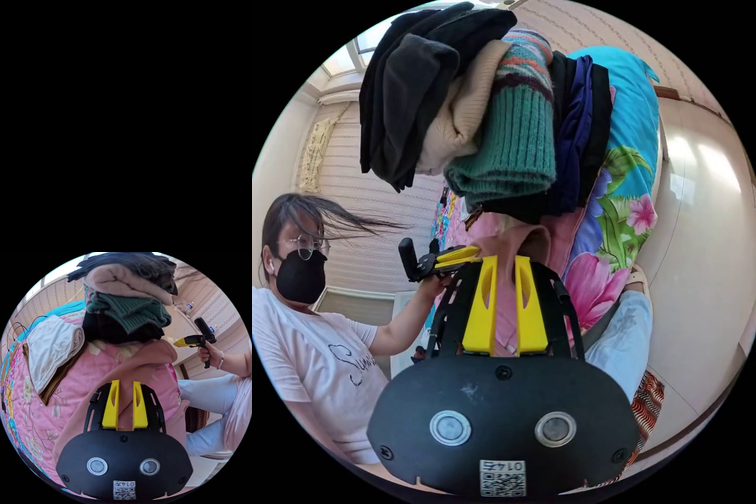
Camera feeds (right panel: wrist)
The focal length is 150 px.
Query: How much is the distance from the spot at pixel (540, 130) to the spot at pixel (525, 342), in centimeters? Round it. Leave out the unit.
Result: 16
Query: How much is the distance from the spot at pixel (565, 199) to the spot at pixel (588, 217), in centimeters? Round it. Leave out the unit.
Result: 5
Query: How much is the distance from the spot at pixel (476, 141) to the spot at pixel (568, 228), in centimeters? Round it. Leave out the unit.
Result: 16
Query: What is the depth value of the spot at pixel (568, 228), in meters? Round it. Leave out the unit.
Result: 0.20
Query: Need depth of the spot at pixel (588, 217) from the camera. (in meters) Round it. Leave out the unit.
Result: 0.18
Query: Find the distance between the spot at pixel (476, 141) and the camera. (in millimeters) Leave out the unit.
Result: 143
